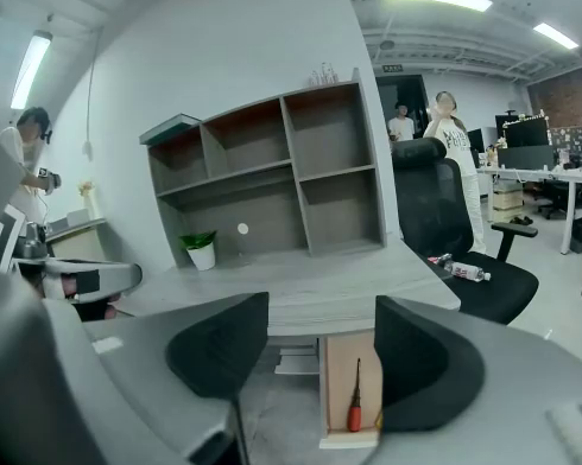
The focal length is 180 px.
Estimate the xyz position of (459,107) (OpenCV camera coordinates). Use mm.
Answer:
(2924, -2171, 1855)

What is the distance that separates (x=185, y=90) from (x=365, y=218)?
988 millimetres

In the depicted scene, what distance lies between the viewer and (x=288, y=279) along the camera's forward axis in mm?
533

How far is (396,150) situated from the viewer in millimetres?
790

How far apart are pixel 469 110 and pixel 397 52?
1.753 m

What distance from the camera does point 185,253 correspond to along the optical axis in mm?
831

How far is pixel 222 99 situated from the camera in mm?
620

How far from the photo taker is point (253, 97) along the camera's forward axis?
59.5 centimetres

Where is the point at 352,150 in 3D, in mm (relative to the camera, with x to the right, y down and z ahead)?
(219, -301, 586)

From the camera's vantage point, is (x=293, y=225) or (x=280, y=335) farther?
(x=293, y=225)

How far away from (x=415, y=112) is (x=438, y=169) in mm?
2690

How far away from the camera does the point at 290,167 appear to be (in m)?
0.652

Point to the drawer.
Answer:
(336, 386)

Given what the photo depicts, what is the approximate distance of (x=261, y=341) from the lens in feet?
0.315

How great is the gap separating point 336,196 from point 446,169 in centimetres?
72.4

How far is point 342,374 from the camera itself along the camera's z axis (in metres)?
0.361

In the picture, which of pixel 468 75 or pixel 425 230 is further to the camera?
pixel 468 75

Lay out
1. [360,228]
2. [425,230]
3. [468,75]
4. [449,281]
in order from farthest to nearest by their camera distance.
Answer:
[468,75], [425,230], [360,228], [449,281]
